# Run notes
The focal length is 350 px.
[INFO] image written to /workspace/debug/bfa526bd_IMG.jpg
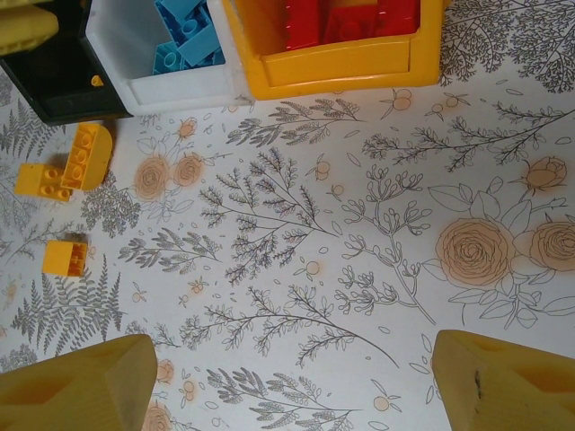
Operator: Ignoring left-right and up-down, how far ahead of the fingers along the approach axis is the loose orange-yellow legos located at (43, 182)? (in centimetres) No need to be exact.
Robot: 25
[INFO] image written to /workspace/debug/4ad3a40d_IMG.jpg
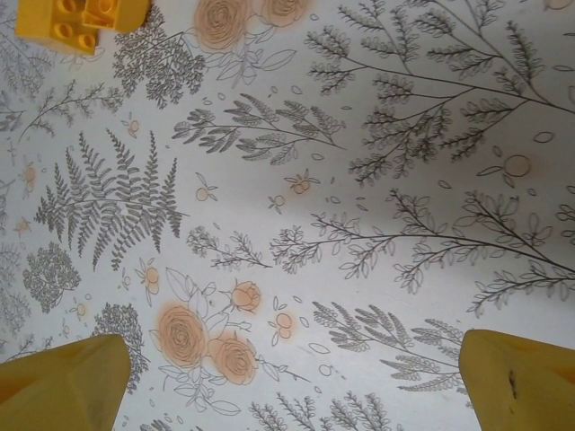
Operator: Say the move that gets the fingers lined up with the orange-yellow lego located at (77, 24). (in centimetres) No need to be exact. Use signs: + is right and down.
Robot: -14, -9
